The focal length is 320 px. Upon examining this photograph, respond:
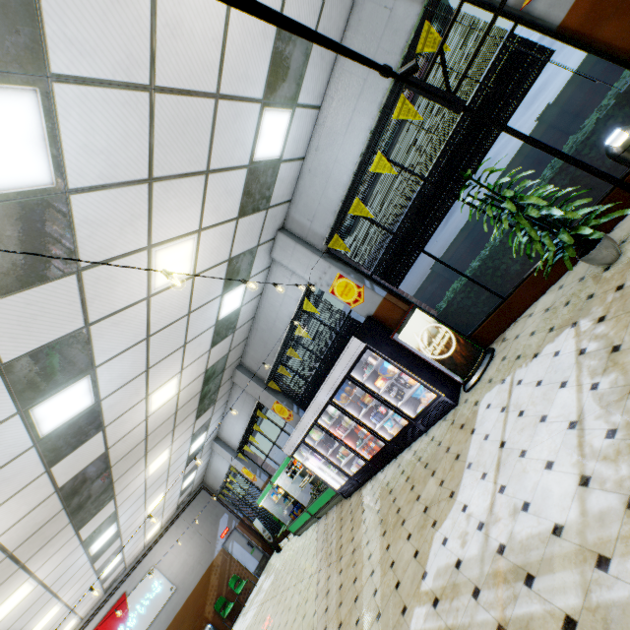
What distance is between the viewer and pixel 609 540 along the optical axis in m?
2.09

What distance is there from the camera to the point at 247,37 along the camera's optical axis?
354 cm

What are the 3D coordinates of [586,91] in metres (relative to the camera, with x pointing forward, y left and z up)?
(9.78, -8.42, 6.95)

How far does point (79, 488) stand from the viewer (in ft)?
20.0

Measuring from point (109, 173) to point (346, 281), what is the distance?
4600mm

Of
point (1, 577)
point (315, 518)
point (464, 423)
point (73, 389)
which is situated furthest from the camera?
point (315, 518)

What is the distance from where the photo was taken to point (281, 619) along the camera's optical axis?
768 cm

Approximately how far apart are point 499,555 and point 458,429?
2454 millimetres

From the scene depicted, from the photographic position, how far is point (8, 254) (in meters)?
2.74

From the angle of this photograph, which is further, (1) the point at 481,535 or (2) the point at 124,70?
(1) the point at 481,535

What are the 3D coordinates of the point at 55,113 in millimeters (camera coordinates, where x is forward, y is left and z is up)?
(2461, 2026, 1573)

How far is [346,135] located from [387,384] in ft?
15.8

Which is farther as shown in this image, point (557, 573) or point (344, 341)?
point (344, 341)

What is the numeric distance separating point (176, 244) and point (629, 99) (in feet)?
20.8

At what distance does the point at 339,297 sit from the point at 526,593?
5387mm

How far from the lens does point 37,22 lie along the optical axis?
2.10 m

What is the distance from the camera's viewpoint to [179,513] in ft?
50.4

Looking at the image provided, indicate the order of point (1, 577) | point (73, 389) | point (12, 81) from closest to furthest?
point (12, 81) < point (73, 389) < point (1, 577)

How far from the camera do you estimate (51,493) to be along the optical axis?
17.7 feet

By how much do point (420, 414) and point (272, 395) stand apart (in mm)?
5032

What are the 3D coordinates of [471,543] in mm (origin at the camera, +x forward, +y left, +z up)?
(3270, -1619, -2376)

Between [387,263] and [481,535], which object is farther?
[387,263]

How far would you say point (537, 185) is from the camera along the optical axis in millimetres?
5266
